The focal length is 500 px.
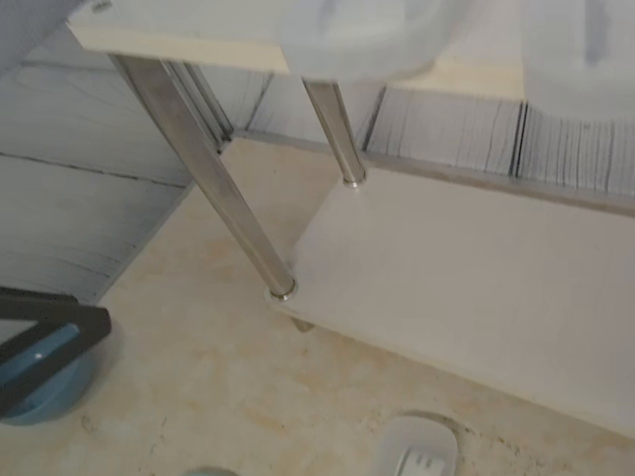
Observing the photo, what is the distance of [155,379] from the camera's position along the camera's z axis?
1.985 feet

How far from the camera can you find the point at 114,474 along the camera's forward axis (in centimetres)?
55.3

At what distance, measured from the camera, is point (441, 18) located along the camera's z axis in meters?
0.202

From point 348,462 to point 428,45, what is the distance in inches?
14.80

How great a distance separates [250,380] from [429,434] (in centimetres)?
20.5

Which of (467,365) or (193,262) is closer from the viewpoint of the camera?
(467,365)

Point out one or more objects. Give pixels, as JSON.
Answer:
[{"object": "blue bowl", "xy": [48, 395]}]

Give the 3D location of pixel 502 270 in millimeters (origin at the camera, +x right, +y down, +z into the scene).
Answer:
(175, 29, 451)

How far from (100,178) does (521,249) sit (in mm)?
592

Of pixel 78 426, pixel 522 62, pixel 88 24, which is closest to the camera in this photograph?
pixel 522 62

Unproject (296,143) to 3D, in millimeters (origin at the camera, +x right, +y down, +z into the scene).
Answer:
(-24, -129, 772)

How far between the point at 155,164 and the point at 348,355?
45.4 centimetres

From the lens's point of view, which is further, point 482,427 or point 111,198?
point 111,198

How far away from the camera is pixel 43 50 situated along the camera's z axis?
0.718m

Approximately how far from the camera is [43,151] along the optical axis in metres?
0.727

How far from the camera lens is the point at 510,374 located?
39.1 centimetres

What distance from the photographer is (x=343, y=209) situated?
57.1 centimetres

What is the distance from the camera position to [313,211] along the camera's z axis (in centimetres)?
67.7
